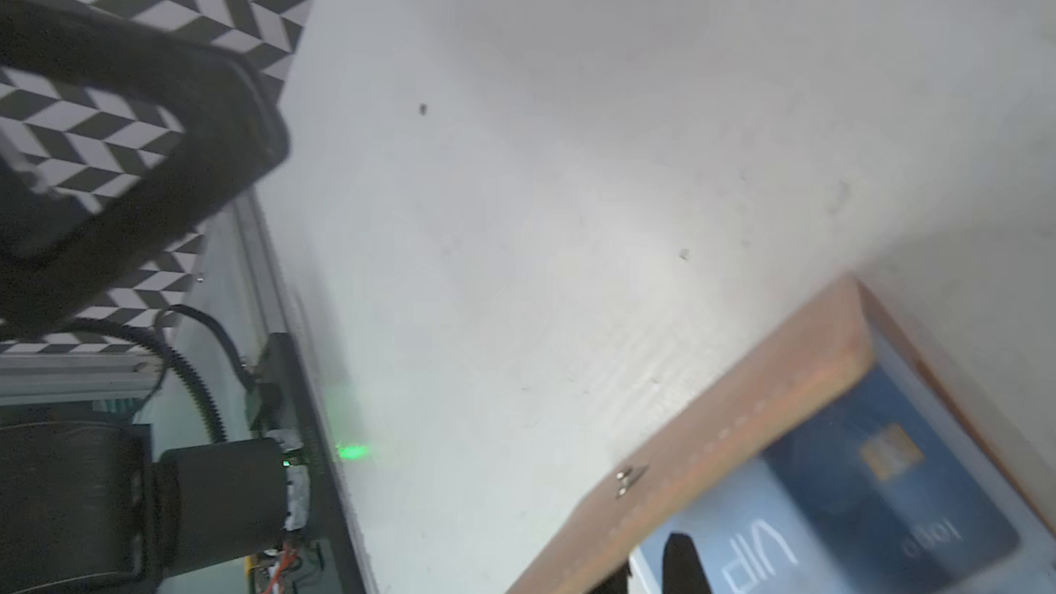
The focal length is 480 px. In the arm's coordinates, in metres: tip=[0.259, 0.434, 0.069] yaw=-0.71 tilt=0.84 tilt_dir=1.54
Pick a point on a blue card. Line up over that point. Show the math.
Blue card: pixel (862, 498)
Going straight down, the gripper lands at: (601, 561)
Error right in the image ≈ 0.040 m
Error up in the image ≈ 0.007 m
Image right, in the arm's axes = (cos(yaw), sin(yaw)) = (cos(-0.71), sin(-0.71)) = (0.758, -0.652)
Image up, in the arm's axes = (-sin(yaw), cos(yaw)) = (0.652, 0.758)
Move = error right × image right + error up × image up = 0.040 × (0.758, -0.652) + 0.007 × (0.652, 0.758) = (0.035, -0.021) m
Goal = tip + move = (0.259, 0.434) + (0.035, -0.021) = (0.294, 0.413) m
Distance to move = √(0.035² + (-0.021)²) = 0.041 m
Lined up before moving (within 0.02 m)? 0.041 ≥ 0.02, so no
